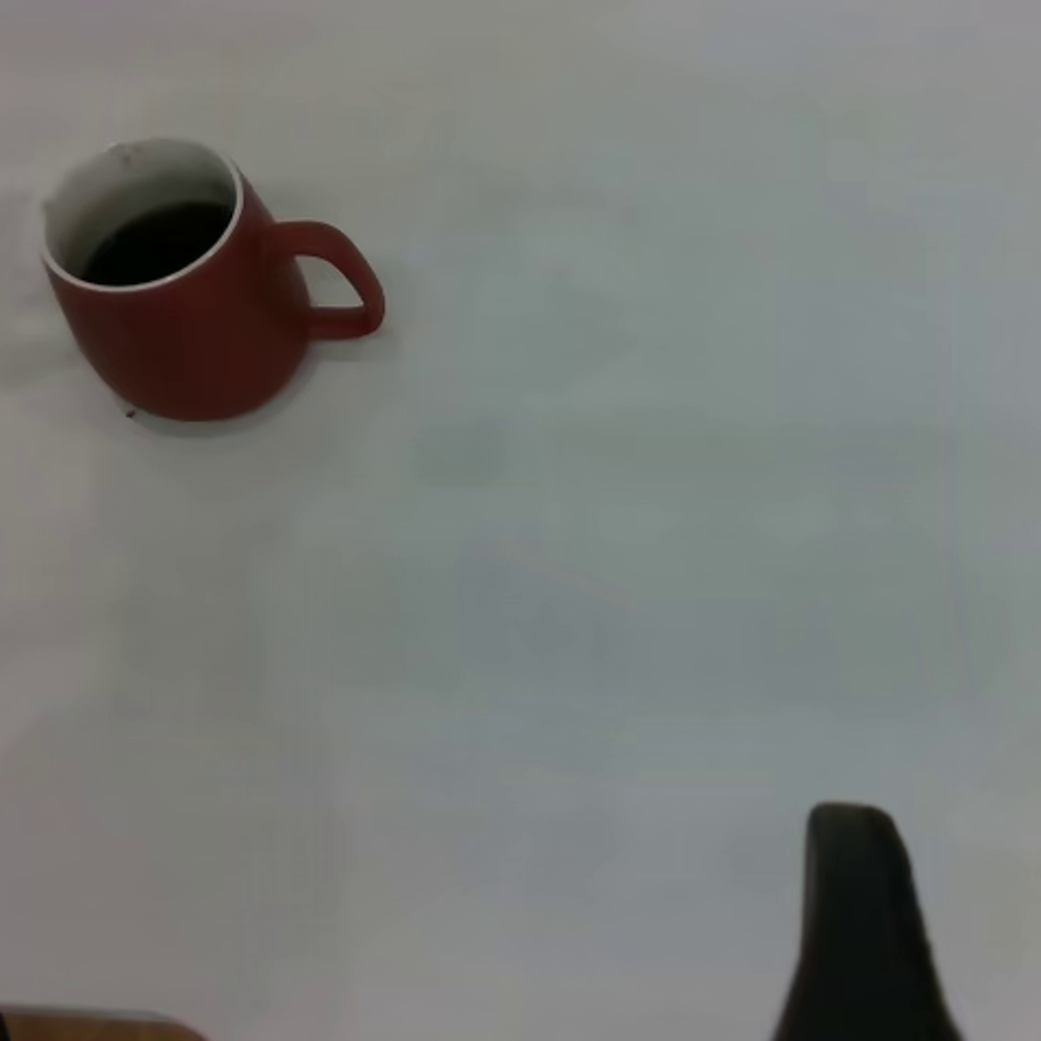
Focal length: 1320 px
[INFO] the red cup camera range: 505 millimeters.
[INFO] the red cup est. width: 94 millimeters.
